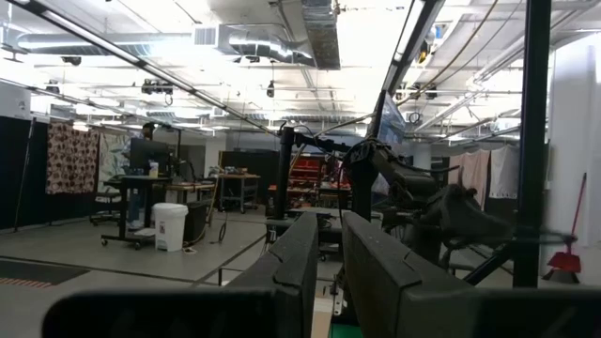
Pixel (100,255) has a depth from the camera of 3.49 m.
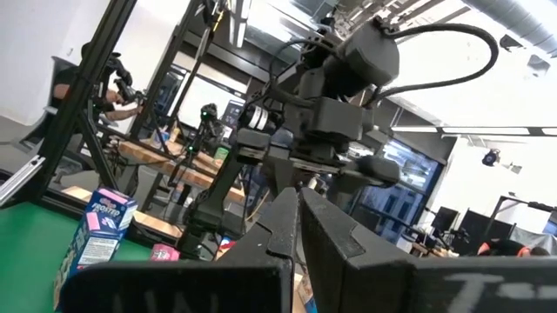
Pixel (141,49) has a depth from the camera of 3.44 m.
